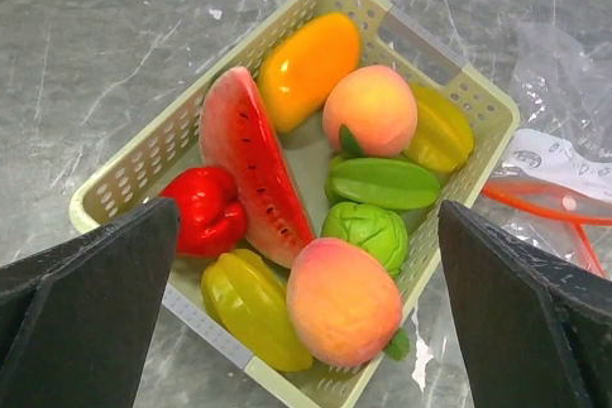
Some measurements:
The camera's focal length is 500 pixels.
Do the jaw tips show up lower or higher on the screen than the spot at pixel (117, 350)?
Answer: higher
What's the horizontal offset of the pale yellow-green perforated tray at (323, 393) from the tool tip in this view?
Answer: left 3 mm
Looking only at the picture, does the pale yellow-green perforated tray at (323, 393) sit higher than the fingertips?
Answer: no
